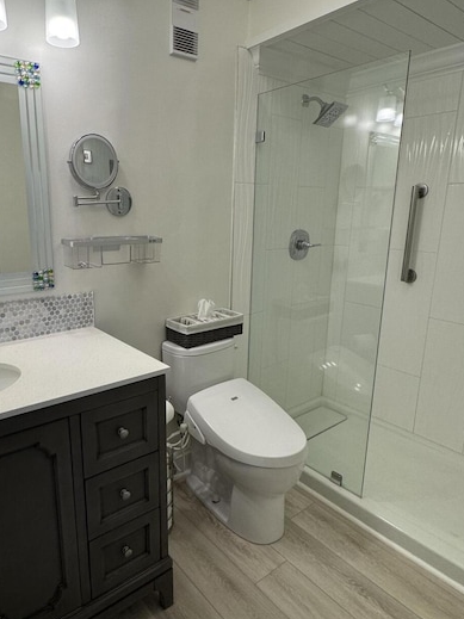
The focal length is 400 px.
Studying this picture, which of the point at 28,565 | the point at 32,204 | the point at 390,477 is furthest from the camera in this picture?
the point at 390,477

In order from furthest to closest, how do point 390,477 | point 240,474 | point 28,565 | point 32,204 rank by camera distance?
point 390,477
point 240,474
point 32,204
point 28,565

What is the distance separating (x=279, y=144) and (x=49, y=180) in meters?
1.29

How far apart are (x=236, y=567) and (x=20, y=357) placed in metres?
1.17

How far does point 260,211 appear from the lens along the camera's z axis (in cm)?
224

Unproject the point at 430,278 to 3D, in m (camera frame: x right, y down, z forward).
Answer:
(1.10, -0.19, 2.49)

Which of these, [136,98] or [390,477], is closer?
[136,98]

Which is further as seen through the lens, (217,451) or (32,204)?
(217,451)

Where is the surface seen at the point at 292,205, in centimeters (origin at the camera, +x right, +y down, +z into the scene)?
(32, -60, 234)

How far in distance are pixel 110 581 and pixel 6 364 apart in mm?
756

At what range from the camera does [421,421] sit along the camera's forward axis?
8.56 ft

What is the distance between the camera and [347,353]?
7.68 feet

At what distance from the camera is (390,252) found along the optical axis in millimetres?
2592

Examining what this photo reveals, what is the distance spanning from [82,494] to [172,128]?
1493 mm

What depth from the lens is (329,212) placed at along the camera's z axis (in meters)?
2.42

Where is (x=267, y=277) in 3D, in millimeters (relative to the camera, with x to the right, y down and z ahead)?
(183, -191, 2348)

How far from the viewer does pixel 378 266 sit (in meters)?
2.13

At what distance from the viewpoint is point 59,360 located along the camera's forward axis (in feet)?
4.10

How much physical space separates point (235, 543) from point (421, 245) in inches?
74.2

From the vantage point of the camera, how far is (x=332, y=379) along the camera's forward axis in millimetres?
2454

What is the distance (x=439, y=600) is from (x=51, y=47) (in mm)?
2428

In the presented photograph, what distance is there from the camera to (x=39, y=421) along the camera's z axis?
39.1 inches

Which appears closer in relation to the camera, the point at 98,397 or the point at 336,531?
the point at 98,397
